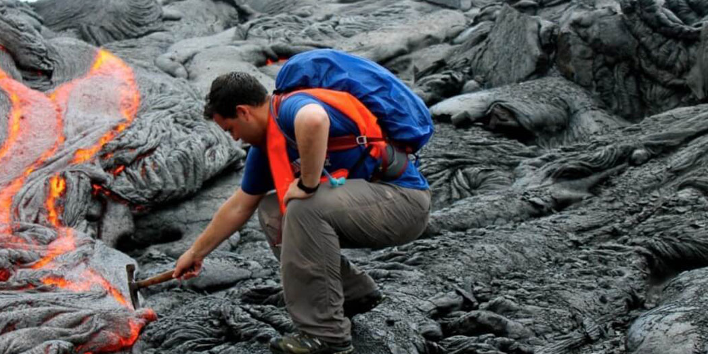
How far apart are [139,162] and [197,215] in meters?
0.67

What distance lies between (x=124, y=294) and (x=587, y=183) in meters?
3.93

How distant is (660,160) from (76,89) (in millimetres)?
5355

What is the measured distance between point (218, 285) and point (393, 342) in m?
2.00

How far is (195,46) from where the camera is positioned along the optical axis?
12.5 metres

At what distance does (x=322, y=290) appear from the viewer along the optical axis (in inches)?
192

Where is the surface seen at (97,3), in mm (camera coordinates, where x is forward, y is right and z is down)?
(13588, -3448, -2327)

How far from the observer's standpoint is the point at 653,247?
7.02 metres

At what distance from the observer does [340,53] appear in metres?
5.09

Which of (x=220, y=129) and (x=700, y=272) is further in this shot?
(x=220, y=129)

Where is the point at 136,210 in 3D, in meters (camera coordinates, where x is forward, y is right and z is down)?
(8.35, -1.80, 0.28)

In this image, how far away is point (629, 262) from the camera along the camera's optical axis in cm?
689

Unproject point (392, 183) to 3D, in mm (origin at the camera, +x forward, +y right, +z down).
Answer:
(5070, 190, 30)

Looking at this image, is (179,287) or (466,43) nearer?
(179,287)

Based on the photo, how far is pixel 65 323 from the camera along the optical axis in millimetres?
5753

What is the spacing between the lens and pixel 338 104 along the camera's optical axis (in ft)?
15.7

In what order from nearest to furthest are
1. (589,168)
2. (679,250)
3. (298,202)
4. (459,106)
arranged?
(298,202), (679,250), (589,168), (459,106)

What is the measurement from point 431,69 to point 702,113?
12.5 feet

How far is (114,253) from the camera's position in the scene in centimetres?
720

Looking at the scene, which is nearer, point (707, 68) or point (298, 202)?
point (298, 202)

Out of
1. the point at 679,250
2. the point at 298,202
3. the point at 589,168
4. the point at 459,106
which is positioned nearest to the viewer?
the point at 298,202

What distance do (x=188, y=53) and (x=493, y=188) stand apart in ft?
15.6

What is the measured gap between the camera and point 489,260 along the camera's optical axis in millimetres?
6883
